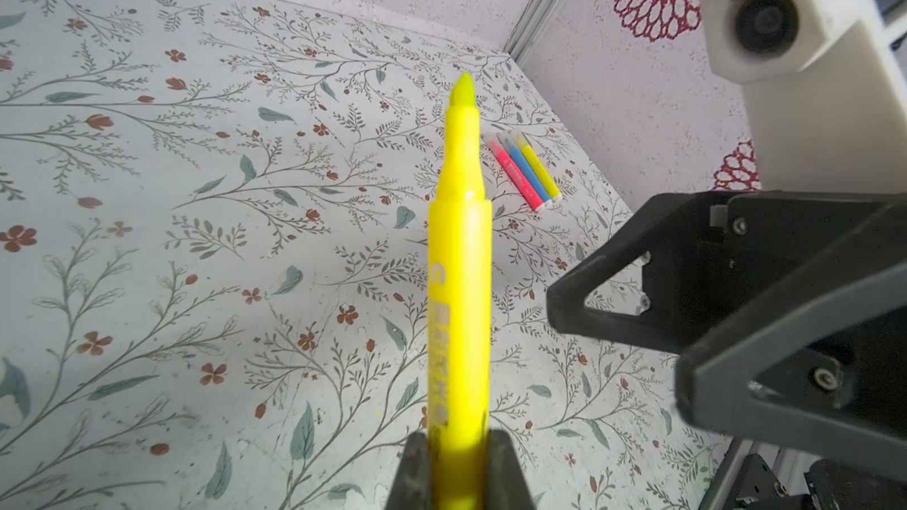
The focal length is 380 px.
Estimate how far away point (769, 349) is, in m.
0.087
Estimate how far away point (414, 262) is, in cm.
36.1
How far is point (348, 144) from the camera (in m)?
0.409
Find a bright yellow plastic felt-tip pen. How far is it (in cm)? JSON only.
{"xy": [460, 264], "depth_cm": 8.5}
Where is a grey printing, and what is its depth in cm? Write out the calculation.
Position in the image: (438, 347)
Edge pixels: (439, 425), (440, 303)
Span in the image = √((440 − 439)² + (425 − 303)²) = 122 px
Physical span ≈ 2.6 cm
Distance = focal length × physical span ÷ span in the image = 380 × 2.6 ÷ 122 = 8.1 cm
